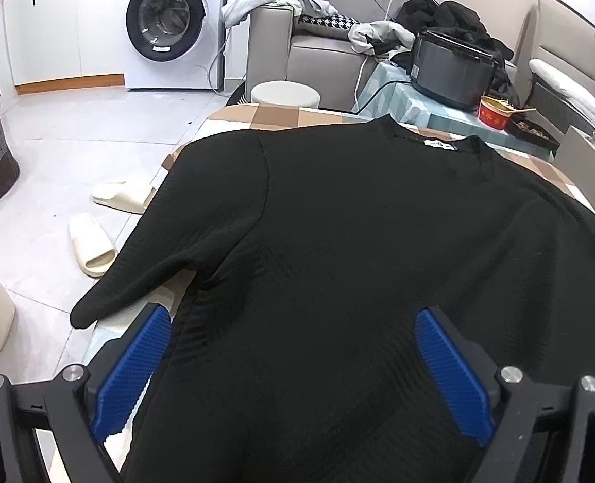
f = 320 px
pixel (430, 237) z-depth:
0.35 meters
pixel (279, 5) z-depth:
1.29 meters
pixel (84, 191) z-depth:
1.13 meters
pixel (480, 194) z-depth:
0.42 meters
pixel (64, 93) z-depth:
1.88 meters
